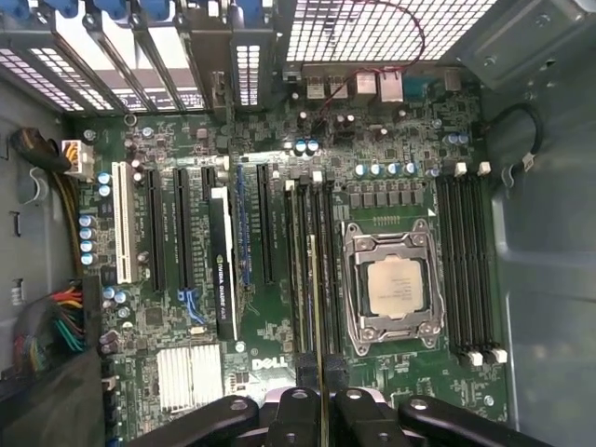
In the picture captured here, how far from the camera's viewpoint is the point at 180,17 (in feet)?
0.566

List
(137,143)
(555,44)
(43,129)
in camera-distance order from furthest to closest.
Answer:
1. (137,143)
2. (43,129)
3. (555,44)

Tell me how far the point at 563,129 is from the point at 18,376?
34.5cm

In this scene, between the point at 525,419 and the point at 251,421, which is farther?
the point at 525,419

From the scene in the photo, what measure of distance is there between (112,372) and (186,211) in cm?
12.7

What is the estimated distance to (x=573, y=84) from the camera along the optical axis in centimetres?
22.3

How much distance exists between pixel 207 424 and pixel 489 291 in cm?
27.0

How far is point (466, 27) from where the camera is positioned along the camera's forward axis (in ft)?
0.736

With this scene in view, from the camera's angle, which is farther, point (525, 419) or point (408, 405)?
point (525, 419)

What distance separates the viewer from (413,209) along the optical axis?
0.297m

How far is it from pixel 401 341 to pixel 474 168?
5.84 inches

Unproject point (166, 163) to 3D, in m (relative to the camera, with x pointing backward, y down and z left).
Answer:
(-0.277, -0.049, 0.099)

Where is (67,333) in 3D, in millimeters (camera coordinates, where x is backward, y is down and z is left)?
(-230, 67, 145)

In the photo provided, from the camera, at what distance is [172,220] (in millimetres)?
276

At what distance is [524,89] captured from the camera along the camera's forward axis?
254 mm

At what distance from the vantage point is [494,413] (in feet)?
0.975

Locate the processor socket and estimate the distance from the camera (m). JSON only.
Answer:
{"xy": [392, 287], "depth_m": 0.285}

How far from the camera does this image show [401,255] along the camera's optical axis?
0.287 metres
